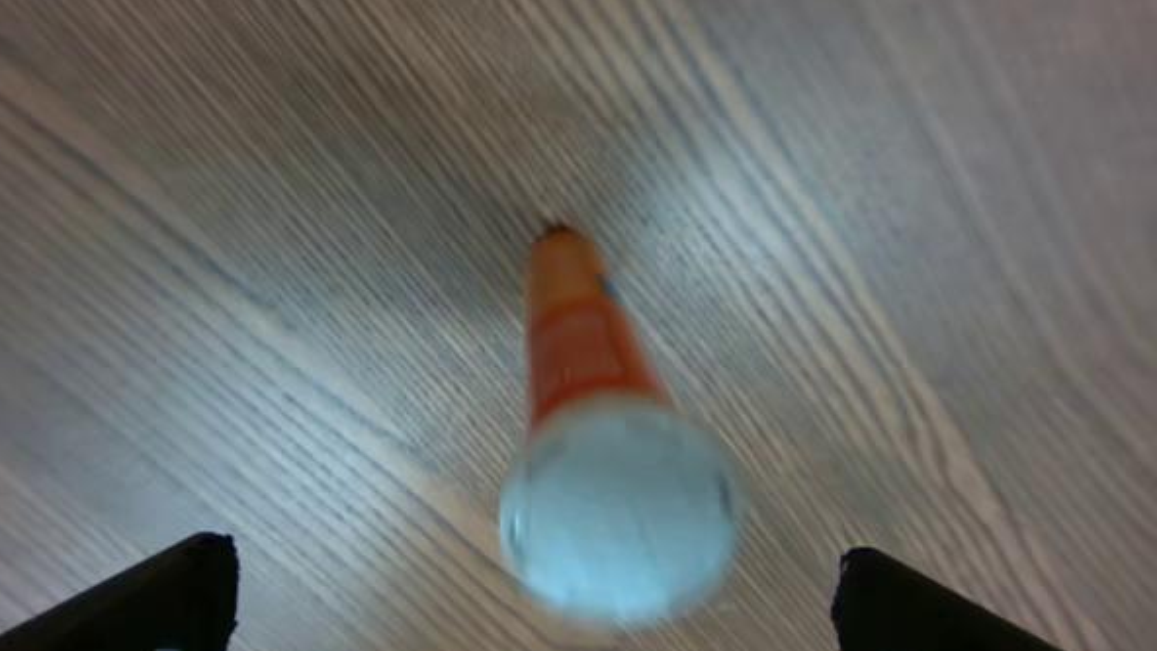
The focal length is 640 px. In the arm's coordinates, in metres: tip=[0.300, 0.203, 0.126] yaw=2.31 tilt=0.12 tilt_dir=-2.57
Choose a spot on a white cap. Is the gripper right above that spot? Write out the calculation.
White cap: pixel (620, 499)
Where the gripper would land: (527, 569)
Offset right in the picture ≈ 0.013 m
Offset up in the picture ≈ 0.015 m
Picture right, in the arm's axes = (cos(yaw), sin(yaw)) = (cos(2.31), sin(2.31)) = (-0.674, 0.739)
Picture up, in the arm's axes = (-sin(yaw), cos(yaw)) = (-0.739, -0.674)
Move = offset right · picture right + offset up · picture up = 0.013 · (-0.674, 0.739) + 0.015 · (-0.739, -0.674) = (-0.020, -0.001) m
New position = tip + move = (0.300, 0.203) + (-0.020, -0.001) = (0.280, 0.202) m
Distance to move = √((-0.020)² + (-0.001)²) = 0.02002 m
Lined up (within 0.02 m)? 0.02002 ≥ 0.02, so no
